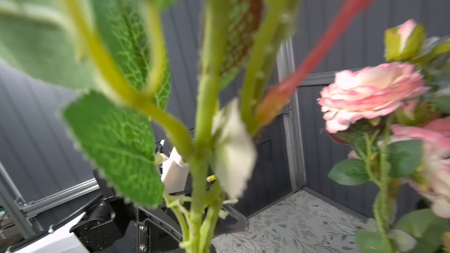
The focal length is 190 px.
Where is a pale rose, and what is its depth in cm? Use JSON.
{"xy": [367, 93], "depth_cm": 15.9}
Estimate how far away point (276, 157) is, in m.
0.88
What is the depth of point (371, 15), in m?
0.48
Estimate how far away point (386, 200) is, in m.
0.19
